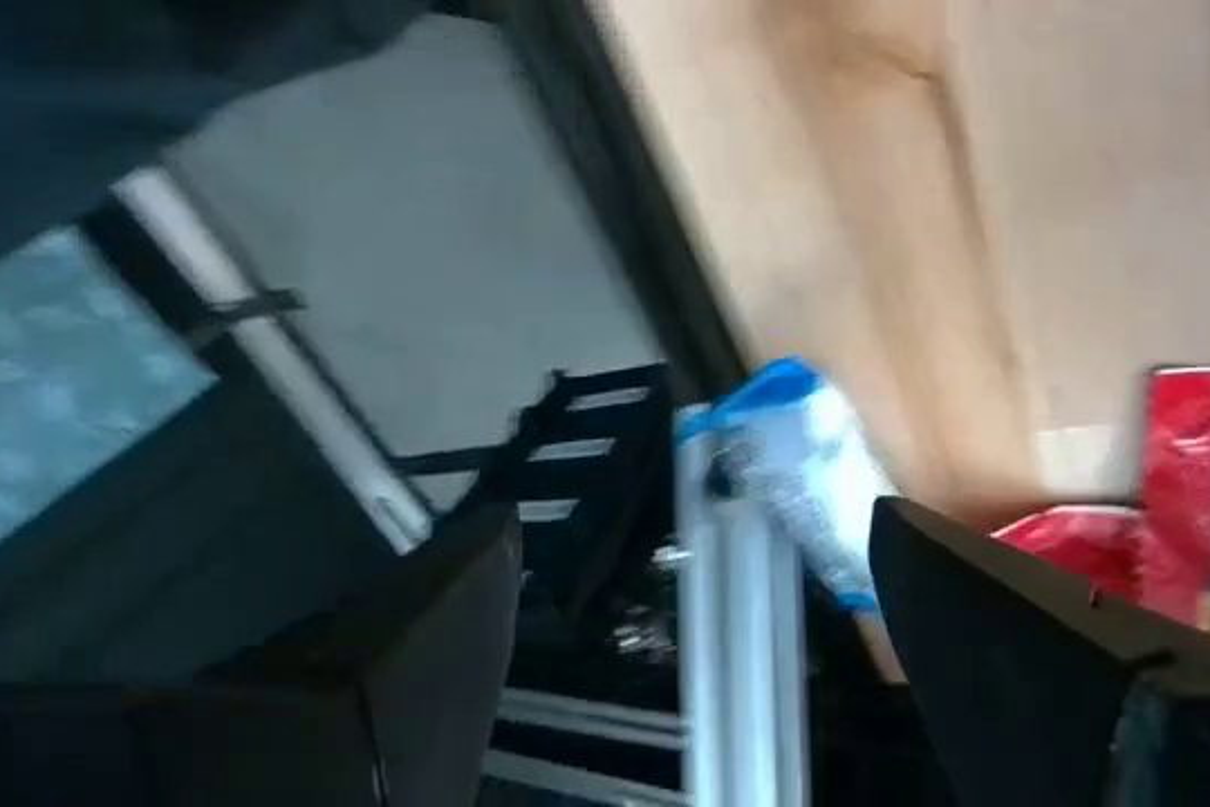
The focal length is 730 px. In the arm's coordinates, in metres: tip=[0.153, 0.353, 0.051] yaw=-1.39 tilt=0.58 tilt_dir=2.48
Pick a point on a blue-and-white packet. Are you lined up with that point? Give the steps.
Blue-and-white packet: pixel (805, 485)
Spot straight below the gripper: (800, 349)
Error right in the picture ≈ 0.007 m
Error up in the picture ≈ -0.028 m
Picture right, in the arm's axes = (cos(yaw), sin(yaw)) = (cos(-1.39), sin(-1.39)) = (0.180, -0.984)
Picture up, in the arm's axes = (-sin(yaw), cos(yaw)) = (0.984, 0.180)
Move = error right × picture right + error up × picture up = 0.007 × (0.180, -0.984) + (-0.028) × (0.984, 0.180) = (-0.026, -0.012) m
Goal = tip + move = (0.153, 0.353) + (-0.026, -0.012) = (0.127, 0.341) m
Distance to move = √((-0.026)² + (-0.012)²) = 0.029 m
Lined up (within 0.02 m)? 0.029 ≥ 0.02, so no
